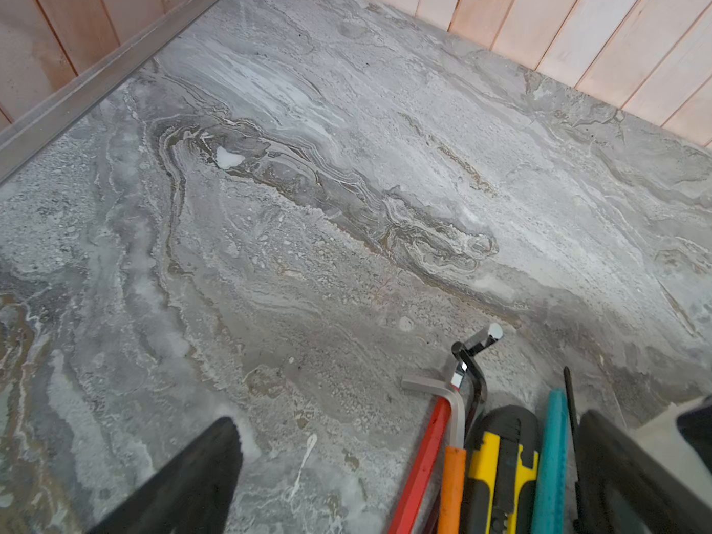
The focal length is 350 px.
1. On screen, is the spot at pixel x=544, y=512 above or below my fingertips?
below
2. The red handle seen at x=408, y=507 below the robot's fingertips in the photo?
yes
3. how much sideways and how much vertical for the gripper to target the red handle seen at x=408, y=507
right: 0.002 meters, down: 0.116 meters
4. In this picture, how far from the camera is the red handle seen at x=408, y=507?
around 0.185 meters
